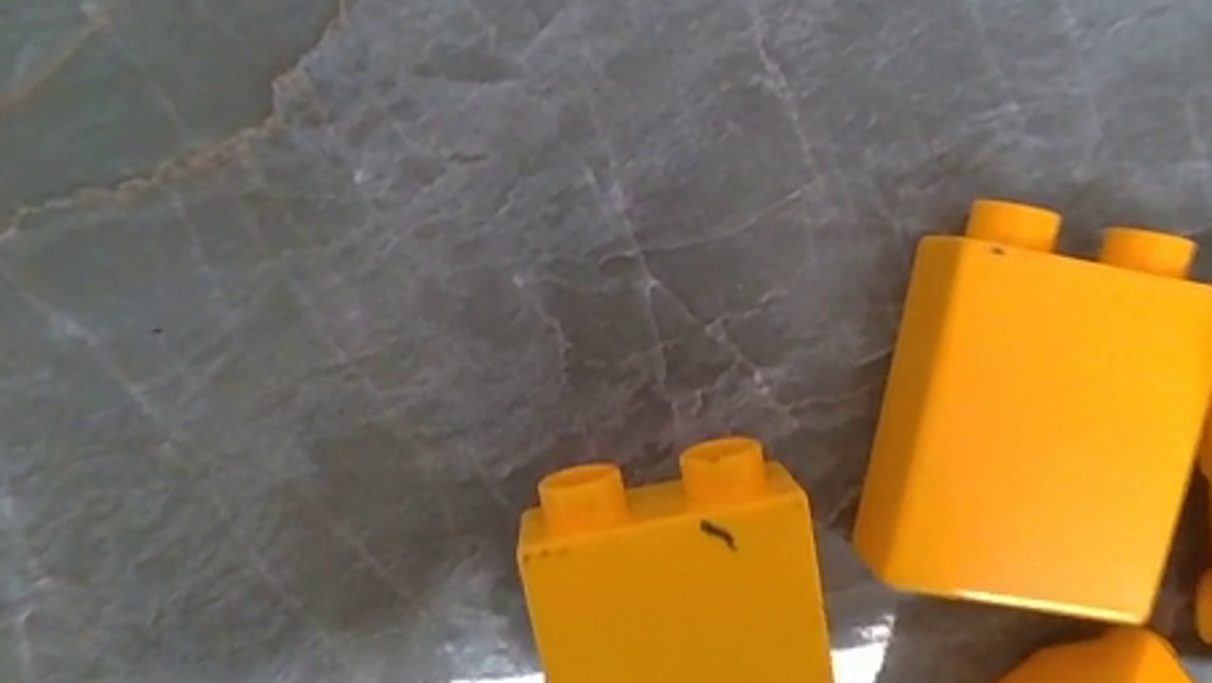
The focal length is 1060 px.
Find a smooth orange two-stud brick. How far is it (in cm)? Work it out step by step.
Location: (686, 668)
Edges: (543, 672), (826, 612)
Apparent size = sqrt((826 - 543)^2 + (672 - 612)^2) = 289 px
Actual size: about 3.1 cm
Distance from the camera = focal length * actual size / apparent size = 1060 * 3.1 / 289 = 11.4 cm
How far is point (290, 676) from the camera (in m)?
0.13
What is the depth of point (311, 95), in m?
0.11
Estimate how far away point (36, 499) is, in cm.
12.1
